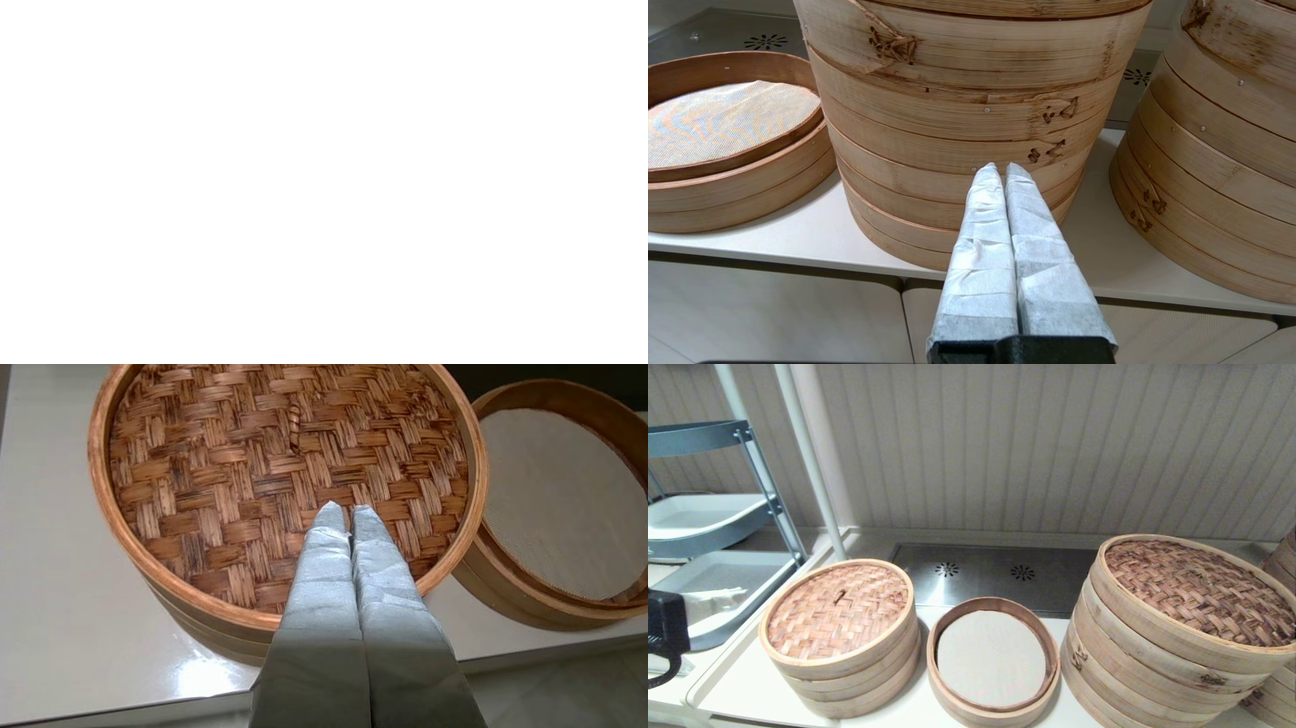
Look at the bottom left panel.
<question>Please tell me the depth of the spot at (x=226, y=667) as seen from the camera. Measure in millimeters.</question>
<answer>~376 mm</answer>
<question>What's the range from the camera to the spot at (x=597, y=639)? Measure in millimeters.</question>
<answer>~451 mm</answer>
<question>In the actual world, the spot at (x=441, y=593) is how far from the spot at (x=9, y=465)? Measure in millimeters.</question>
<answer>~428 mm</answer>
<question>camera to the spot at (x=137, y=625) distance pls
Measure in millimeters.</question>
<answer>~376 mm</answer>
